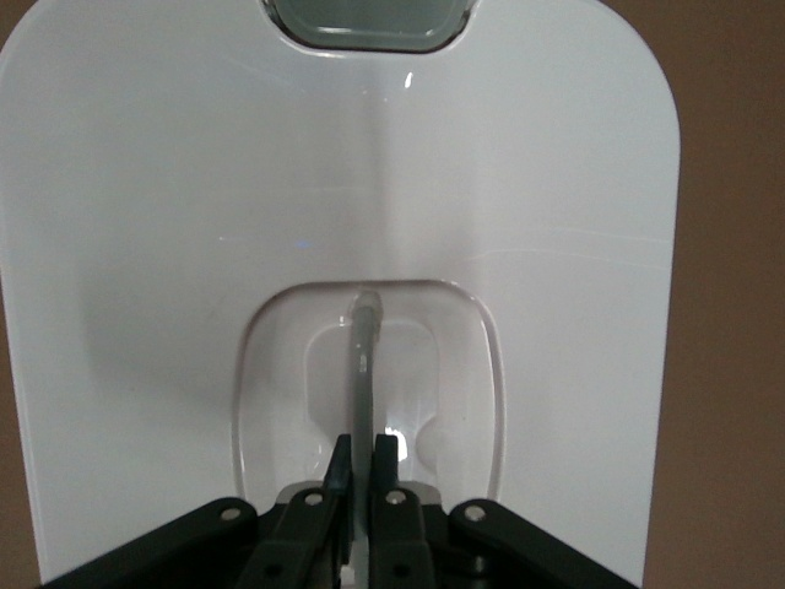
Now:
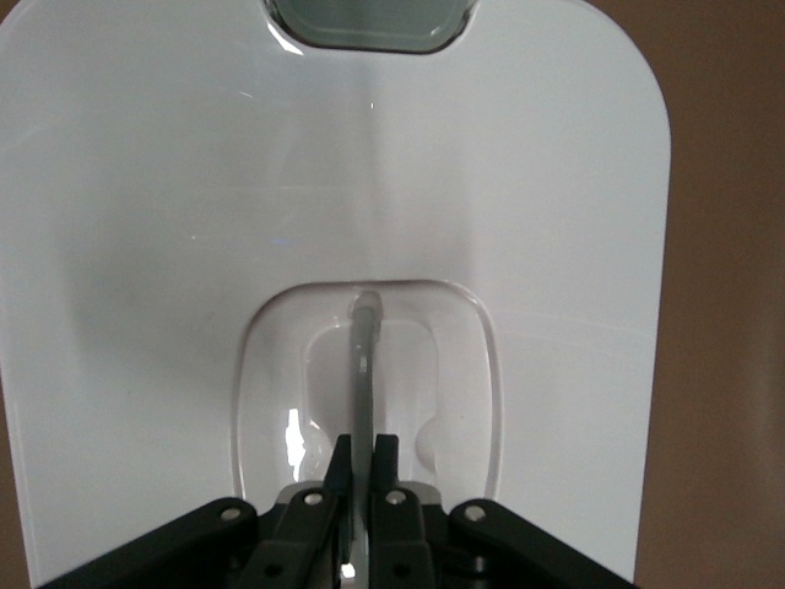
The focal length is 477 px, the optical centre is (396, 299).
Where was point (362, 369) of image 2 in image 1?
moved
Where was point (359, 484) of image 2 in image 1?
on the gripper
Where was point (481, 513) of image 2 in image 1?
on the gripper
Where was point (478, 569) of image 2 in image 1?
on the gripper
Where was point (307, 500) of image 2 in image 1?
on the gripper
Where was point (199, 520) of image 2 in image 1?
on the gripper
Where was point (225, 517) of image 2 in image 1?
on the gripper
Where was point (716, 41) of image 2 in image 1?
out of view
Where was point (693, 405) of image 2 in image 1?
out of view
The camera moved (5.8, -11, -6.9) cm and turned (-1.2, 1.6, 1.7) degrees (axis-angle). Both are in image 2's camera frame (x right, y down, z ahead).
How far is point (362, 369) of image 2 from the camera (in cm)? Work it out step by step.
Same point in image 1: it moved, so can't triangulate
Estimated depth ≈ 15.3 cm
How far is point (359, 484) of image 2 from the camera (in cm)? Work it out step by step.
Same point in image 1: it moves with the camera, so can't triangulate
Estimated depth ≈ 13.8 cm
